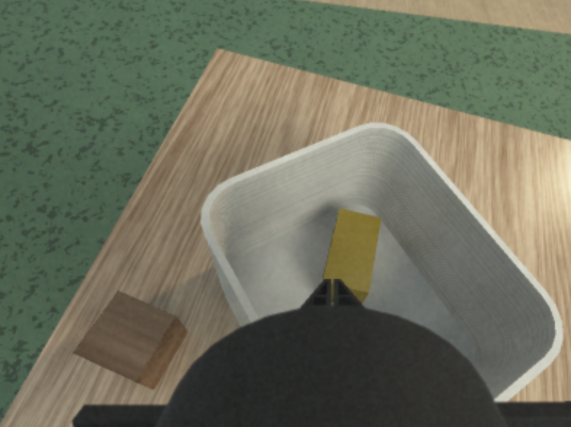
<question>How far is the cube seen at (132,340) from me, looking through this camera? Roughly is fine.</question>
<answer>Relative to the camera, the cube seen at (132,340) sits at a depth of 20cm.</answer>
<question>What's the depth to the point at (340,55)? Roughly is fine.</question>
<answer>The depth of the point at (340,55) is 35cm.</answer>
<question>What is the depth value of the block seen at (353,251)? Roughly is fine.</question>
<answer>From the viewpoint of this photo, the block seen at (353,251) is 23cm away.</answer>
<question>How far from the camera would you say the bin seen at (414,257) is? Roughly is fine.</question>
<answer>The bin seen at (414,257) is at a depth of 25cm.</answer>
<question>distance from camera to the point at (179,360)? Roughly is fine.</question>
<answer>In camera coordinates, the point at (179,360) has a depth of 23cm.</answer>
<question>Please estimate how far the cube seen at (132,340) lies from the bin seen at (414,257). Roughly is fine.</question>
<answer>The real-world distance between the cube seen at (132,340) and the bin seen at (414,257) is approximately 16cm.</answer>
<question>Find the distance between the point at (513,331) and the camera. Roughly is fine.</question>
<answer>From the viewpoint of this photo, the point at (513,331) is 19cm away.</answer>
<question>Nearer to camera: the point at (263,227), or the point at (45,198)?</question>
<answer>When the point at (263,227) and the point at (45,198) are compared by distance to the camera, the closer is the point at (263,227).</answer>
